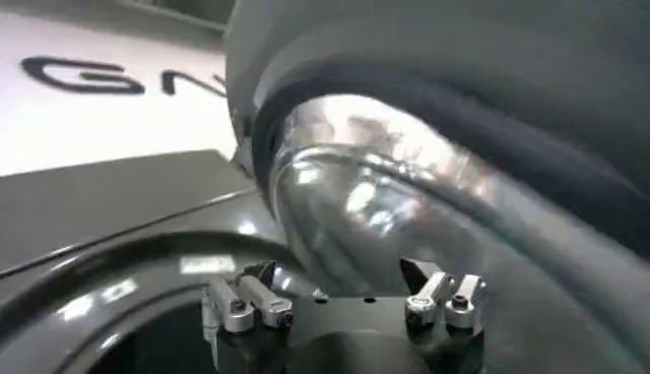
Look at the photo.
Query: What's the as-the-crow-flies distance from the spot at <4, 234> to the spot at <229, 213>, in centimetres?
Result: 27.6 cm.
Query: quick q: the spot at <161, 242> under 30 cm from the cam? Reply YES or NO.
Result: NO.
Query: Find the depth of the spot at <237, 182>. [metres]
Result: 0.650 m.
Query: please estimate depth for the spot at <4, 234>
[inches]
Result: 13.8 in.
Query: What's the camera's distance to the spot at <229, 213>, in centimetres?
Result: 56.3 cm.
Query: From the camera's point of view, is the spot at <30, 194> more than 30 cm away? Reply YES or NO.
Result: YES.
